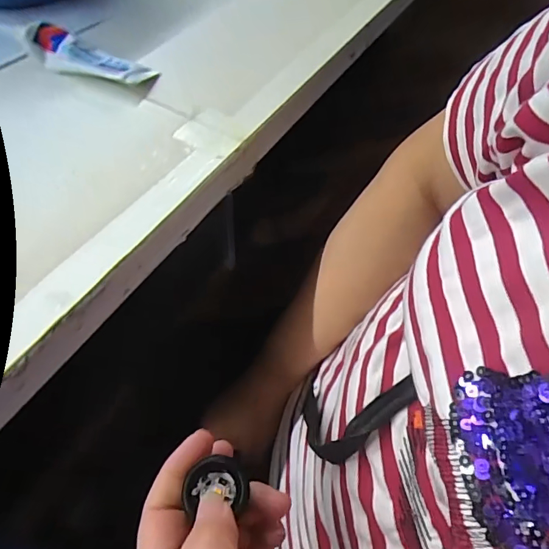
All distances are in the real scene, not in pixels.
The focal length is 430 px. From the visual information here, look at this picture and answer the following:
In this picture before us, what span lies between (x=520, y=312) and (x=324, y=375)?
0.631 ft

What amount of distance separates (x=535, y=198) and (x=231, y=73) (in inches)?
28.95

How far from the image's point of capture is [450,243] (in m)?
0.204

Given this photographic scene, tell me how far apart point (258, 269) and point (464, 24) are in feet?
2.534

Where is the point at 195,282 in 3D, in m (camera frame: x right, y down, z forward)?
(-0.202, 0.021, 1.097)

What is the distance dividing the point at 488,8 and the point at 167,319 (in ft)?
3.573

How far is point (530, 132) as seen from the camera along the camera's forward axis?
187 mm

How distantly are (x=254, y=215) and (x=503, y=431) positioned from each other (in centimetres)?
93.2

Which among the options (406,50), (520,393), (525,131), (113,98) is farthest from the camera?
(406,50)

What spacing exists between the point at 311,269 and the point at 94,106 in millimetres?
857

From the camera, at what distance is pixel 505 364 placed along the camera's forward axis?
6.53 inches

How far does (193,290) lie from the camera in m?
1.095

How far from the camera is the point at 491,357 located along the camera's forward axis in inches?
6.71

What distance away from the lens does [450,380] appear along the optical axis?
0.179m

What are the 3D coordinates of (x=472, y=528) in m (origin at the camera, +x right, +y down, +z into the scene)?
(0.070, 0.090, 0.153)

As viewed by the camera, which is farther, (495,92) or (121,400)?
(121,400)

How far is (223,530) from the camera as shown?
0.157 m

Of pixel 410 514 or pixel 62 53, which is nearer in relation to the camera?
pixel 410 514

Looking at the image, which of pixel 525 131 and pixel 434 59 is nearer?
pixel 525 131

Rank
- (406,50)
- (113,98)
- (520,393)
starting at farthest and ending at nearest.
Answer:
(406,50)
(113,98)
(520,393)

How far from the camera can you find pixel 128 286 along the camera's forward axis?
0.884 ft

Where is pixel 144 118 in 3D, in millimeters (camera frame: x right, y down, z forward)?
(-98, -117, 325)

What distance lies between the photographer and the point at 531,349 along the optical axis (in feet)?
0.525
